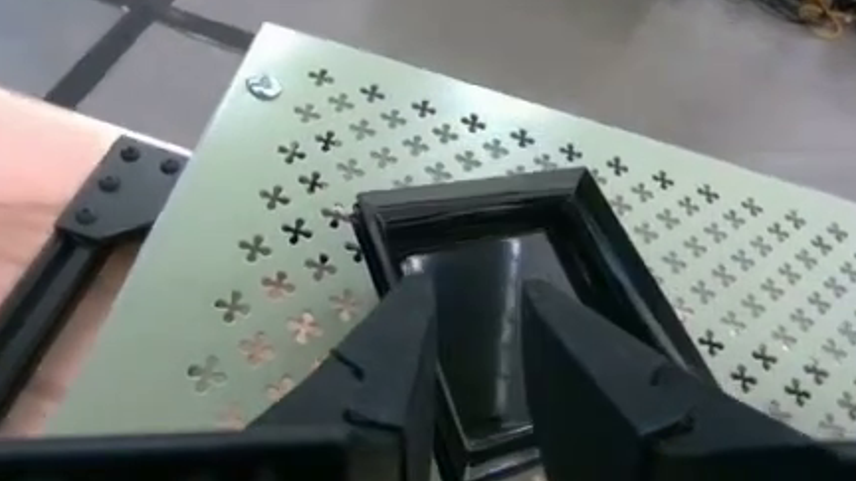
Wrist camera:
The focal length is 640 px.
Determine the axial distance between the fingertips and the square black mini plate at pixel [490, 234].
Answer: 4.3 cm
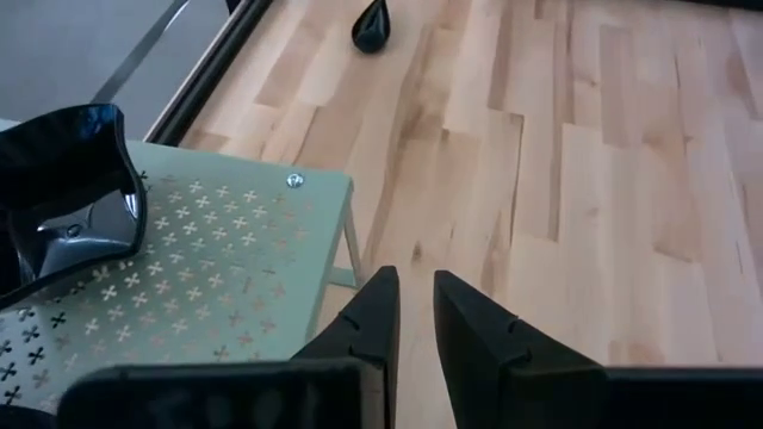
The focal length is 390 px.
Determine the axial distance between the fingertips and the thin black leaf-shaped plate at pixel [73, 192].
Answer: 9.4 cm
